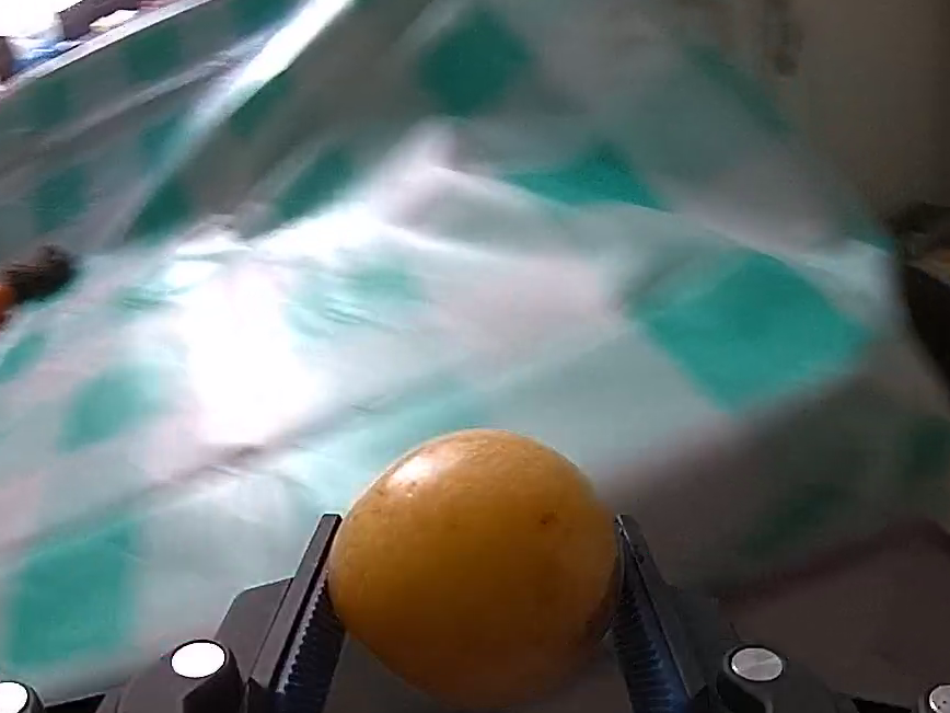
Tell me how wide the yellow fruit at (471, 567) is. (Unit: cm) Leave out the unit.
4.0
